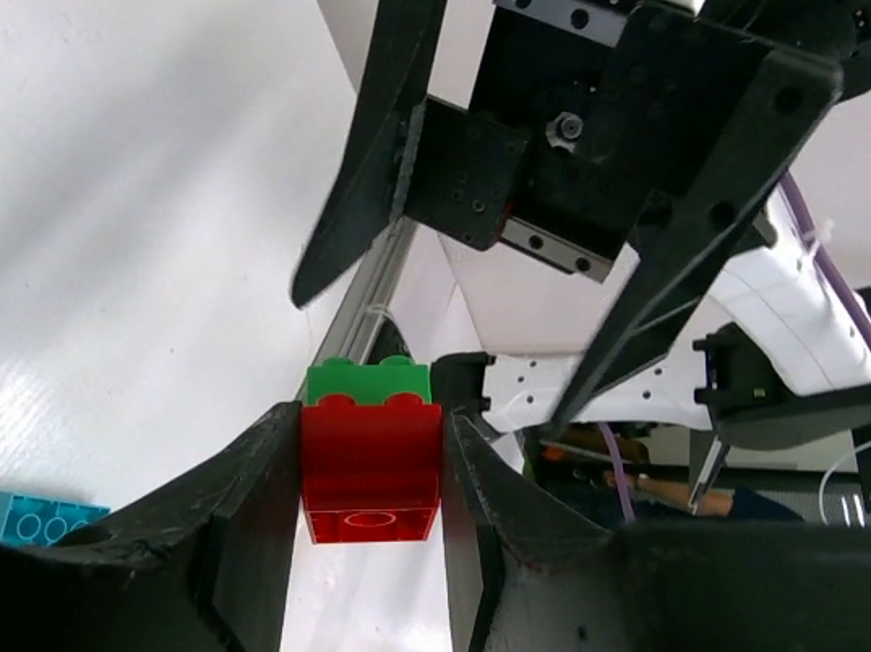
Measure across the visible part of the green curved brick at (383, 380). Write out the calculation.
Actual size ≈ 3.1 cm
Endpoints: (308, 384), (429, 378)
Size in the image = √((429 − 308)² + (384 − 378)²) = 121 px
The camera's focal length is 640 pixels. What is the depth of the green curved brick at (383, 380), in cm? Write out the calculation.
Depth = focal length × actual size ÷ size in the image = 640 × 3.1 ÷ 121 = 16.4 cm
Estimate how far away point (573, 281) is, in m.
0.882
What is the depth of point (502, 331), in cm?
99.5
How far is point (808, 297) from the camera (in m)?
0.363
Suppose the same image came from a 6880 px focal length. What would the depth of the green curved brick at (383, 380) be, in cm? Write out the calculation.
Depth = focal length × actual size ÷ size in the image = 6880 × 3.1 ÷ 121 = 176.3 cm
